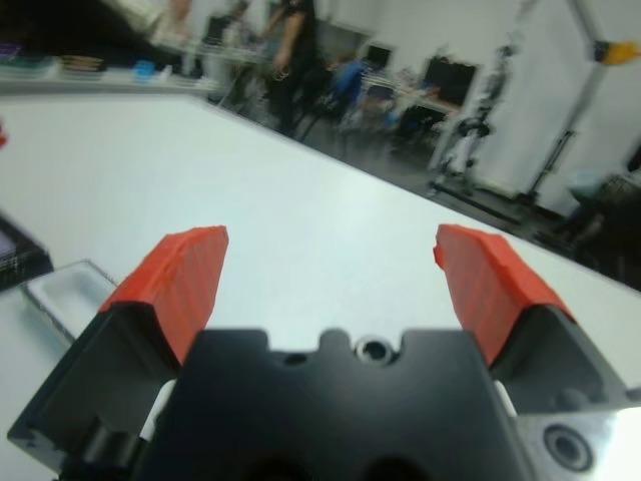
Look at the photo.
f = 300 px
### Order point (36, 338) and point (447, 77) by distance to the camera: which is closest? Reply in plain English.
Checking point (36, 338) against point (447, 77), the one with less depth is point (36, 338).

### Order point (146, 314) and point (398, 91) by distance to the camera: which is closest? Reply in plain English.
Checking point (146, 314) against point (398, 91), the one with less depth is point (146, 314).

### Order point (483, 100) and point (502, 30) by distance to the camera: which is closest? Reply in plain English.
Checking point (483, 100) against point (502, 30), the one with less depth is point (483, 100).

